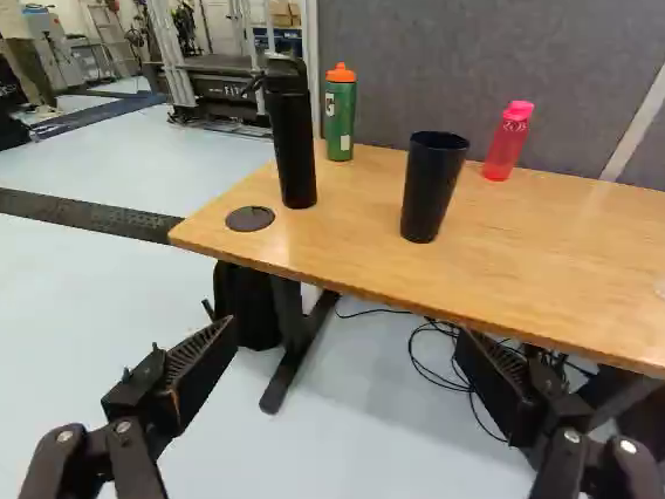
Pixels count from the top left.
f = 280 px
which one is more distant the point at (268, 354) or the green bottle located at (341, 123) My answer is the point at (268, 354).
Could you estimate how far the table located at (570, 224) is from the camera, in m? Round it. The depth is 0.53 meters.
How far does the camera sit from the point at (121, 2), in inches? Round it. Around 221 inches.
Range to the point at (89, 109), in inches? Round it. I'd estimate 156 inches.
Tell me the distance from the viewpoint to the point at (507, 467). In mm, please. The camera is 722 millimeters from the point at (507, 467).
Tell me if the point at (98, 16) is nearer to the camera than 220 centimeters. nope
